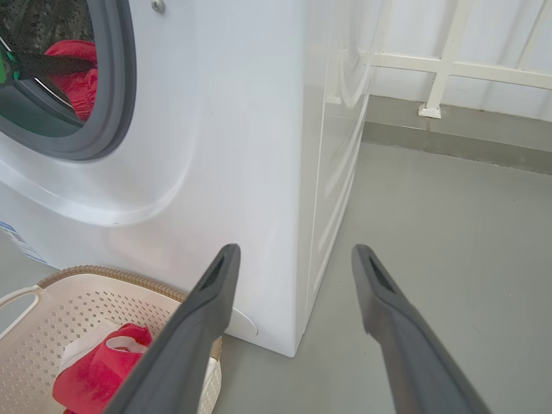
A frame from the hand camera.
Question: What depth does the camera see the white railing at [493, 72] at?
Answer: 75.1 centimetres

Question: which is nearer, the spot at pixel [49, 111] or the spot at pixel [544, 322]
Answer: The spot at pixel [49, 111]

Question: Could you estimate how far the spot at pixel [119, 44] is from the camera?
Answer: 19.0 centimetres

